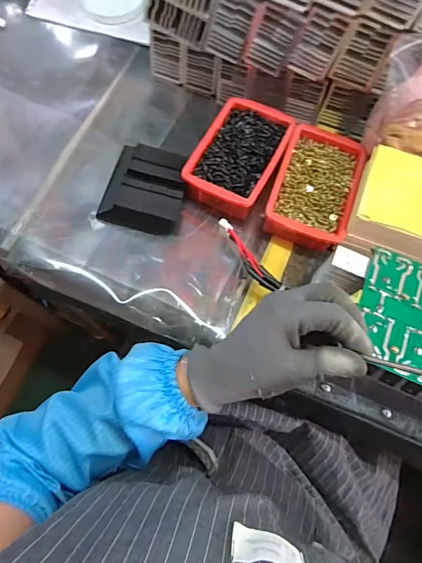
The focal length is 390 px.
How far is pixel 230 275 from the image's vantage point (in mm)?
492

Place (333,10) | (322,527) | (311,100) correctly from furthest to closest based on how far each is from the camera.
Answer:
(311,100) > (322,527) > (333,10)

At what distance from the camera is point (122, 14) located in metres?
0.61

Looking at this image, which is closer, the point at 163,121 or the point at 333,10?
the point at 333,10

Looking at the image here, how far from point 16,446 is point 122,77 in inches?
20.54

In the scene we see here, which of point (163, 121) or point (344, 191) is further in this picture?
point (163, 121)

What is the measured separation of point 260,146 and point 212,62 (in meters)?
0.14

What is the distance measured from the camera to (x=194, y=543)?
0.871ft

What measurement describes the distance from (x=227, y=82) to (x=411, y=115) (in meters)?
0.26

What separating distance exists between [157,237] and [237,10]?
276mm

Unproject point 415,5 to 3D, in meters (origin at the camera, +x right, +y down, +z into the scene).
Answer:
(0.197, -0.267, 0.382)

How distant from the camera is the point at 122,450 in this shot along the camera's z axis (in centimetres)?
35.5

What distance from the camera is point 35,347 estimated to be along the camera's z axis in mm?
1109

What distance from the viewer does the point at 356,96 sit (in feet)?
1.67

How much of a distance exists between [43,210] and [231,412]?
371 mm

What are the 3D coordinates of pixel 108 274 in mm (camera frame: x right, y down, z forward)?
(-126, -9, 479)

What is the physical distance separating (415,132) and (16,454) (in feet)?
1.68

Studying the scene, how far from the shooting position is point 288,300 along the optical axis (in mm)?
325

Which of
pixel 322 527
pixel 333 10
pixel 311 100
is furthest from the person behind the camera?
pixel 311 100

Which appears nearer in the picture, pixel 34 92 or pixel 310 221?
pixel 310 221

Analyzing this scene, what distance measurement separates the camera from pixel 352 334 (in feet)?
1.02

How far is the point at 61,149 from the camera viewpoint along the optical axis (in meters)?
0.54

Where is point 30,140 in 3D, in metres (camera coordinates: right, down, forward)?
(-0.251, -0.196, 0.538)
